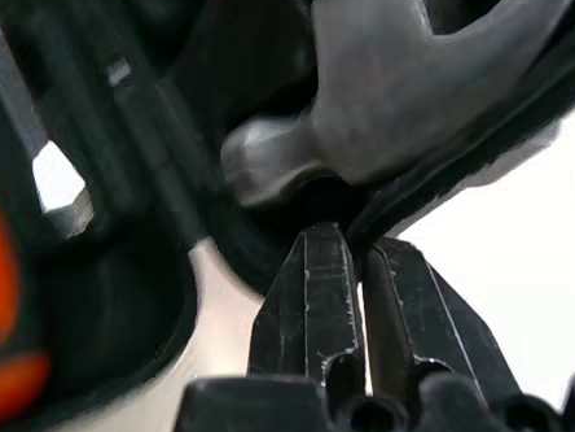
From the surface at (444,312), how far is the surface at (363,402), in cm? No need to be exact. Roughly 2cm
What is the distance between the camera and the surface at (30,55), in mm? Roughly 150mm
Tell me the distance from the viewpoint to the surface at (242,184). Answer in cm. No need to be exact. Roughly 15cm
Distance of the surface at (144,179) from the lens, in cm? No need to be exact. Roughly 15cm
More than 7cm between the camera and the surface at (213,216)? Yes
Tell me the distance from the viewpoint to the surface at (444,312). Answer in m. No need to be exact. Roughly 0.07m
